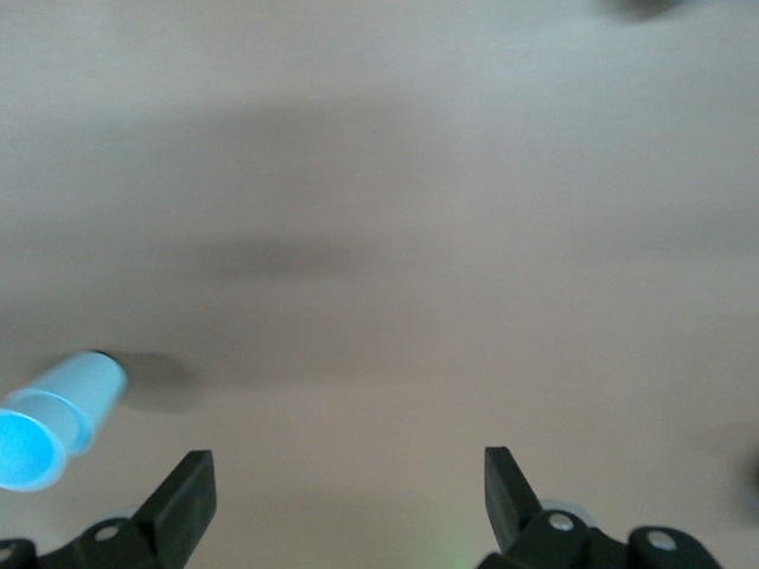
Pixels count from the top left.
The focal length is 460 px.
Distance from the claw tips to the light-blue cup is estimated at 35.1 centimetres.
